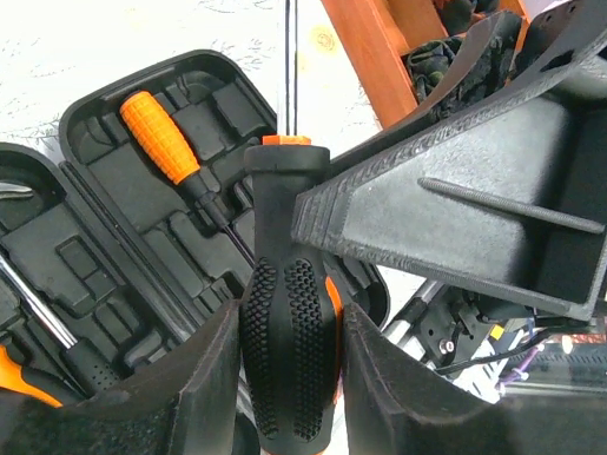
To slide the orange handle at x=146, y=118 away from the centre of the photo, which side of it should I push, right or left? Right.
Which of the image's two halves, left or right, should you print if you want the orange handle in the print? Left.
